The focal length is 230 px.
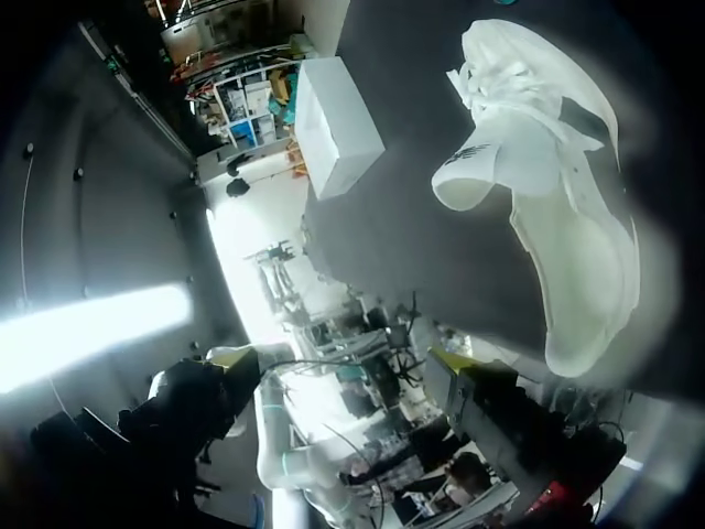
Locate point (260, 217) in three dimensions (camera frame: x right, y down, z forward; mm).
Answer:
(-1703, -1005, 4406)

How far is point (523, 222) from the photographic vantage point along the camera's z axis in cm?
19.0

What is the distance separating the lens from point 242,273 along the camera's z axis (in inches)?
165.94

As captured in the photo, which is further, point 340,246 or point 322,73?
point 340,246

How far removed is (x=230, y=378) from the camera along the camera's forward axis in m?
0.08

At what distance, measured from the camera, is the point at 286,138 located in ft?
14.71

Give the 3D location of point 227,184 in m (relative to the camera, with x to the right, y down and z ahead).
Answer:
(-2.527, -1.783, 4.328)

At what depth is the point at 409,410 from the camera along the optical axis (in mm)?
2740

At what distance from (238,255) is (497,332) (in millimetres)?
4624

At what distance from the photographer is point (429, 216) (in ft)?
1.26

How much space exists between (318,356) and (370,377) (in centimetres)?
55.1

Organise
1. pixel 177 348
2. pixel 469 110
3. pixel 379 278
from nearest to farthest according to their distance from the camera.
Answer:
pixel 469 110
pixel 379 278
pixel 177 348

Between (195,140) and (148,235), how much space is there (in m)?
2.73

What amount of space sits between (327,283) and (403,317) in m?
2.61

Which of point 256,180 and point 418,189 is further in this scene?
point 256,180

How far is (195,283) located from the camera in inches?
154.86

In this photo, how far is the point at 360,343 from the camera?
7.223ft

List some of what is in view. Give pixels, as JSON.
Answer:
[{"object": "shoe", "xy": [551, 211]}]
